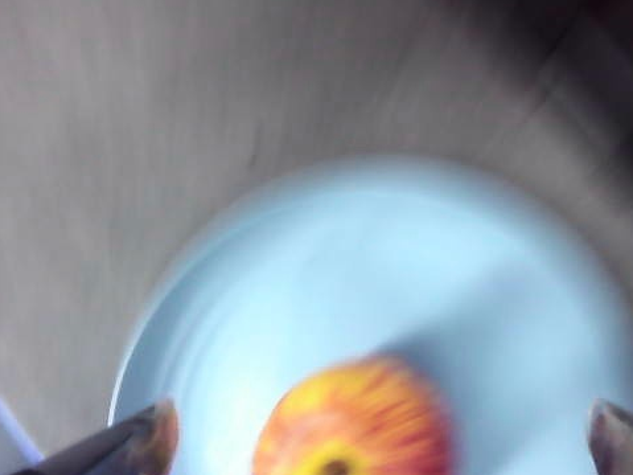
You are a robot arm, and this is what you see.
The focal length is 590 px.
> Please determine whether the apple exceeds 3 centimetres in straight-line distance from the gripper's fingertips.
A) No
B) Yes
B)
> Is the blue plate at x=348, y=259 within the 30 centimetres mark from the gripper's fingertips when measured in a straight line?
A) No
B) Yes
B)
